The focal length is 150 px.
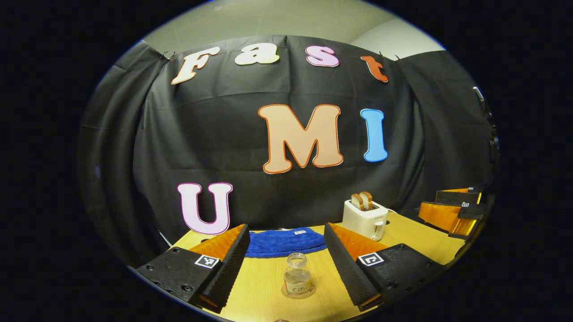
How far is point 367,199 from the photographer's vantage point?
47.4cm

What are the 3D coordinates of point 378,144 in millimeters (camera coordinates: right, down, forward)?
(482, -109, 639)

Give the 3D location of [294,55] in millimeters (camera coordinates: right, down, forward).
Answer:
(40, -665, 570)

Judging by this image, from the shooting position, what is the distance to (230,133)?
546 mm

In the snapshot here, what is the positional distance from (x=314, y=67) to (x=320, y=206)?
0.798 meters

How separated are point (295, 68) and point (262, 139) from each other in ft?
1.502

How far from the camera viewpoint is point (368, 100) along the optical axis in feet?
2.058

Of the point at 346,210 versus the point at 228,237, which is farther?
the point at 346,210

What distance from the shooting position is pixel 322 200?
618 millimetres

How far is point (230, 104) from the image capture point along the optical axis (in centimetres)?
53.8

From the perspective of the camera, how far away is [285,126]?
54.4 centimetres

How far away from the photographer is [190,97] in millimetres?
511

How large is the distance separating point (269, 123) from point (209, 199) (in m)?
0.455

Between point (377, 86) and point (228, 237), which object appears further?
point (377, 86)

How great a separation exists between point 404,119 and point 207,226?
1236 mm

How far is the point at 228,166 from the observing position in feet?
1.825
